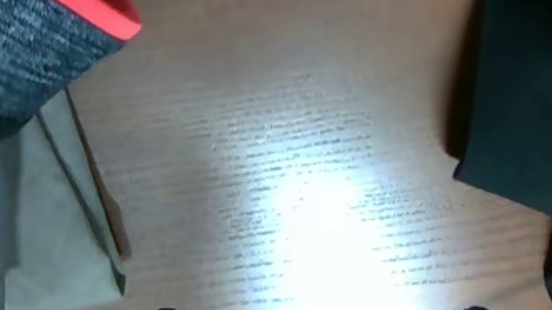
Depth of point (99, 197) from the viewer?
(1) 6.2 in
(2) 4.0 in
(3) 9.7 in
(3)
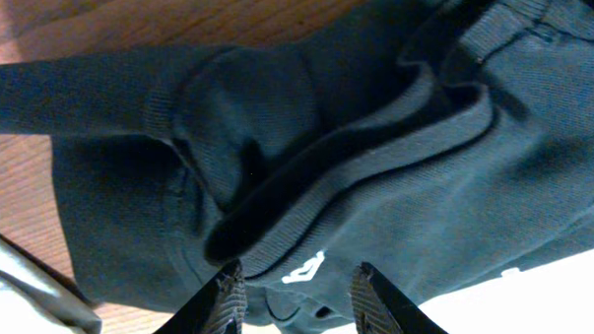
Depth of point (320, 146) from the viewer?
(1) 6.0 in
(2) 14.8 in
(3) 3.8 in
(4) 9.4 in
(3)
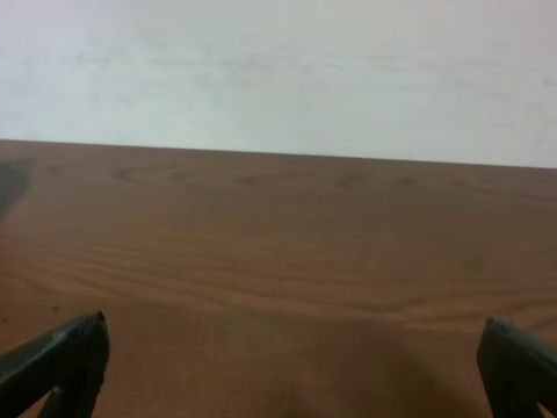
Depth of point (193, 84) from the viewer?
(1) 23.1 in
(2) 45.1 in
(1)
